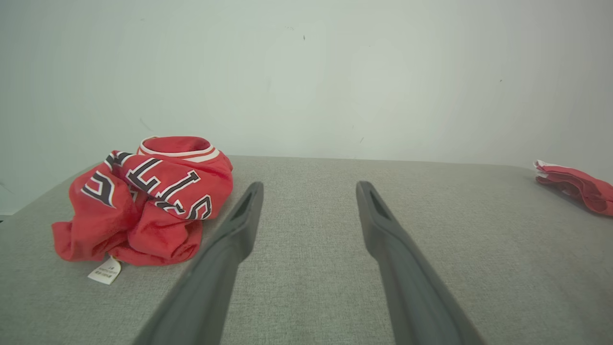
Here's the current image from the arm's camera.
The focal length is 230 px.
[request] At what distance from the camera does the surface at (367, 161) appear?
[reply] 0.514 metres
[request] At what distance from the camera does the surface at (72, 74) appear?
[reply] 0.528 metres
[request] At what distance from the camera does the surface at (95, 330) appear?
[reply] 0.177 metres
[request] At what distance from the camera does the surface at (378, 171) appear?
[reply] 0.463 metres
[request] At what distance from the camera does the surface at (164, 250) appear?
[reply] 0.209 metres
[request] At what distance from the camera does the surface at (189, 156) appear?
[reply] 0.273 metres
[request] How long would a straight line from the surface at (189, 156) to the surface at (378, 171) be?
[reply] 0.341 metres
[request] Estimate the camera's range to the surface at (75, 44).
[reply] 0.503 metres
